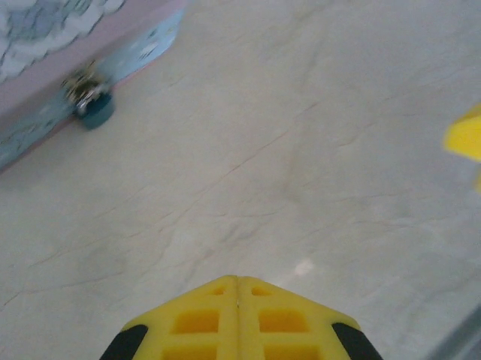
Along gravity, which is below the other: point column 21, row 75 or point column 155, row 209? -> Point column 155, row 209 is lower.
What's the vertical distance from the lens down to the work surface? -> The camera is at 22.0 centimetres.
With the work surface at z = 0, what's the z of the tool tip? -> The tips are 13.2 centimetres up.
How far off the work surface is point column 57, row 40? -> Its height is 7.4 centimetres.
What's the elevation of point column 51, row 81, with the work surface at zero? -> Its height is 7.4 centimetres.
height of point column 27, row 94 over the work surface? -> Its height is 7.4 centimetres.
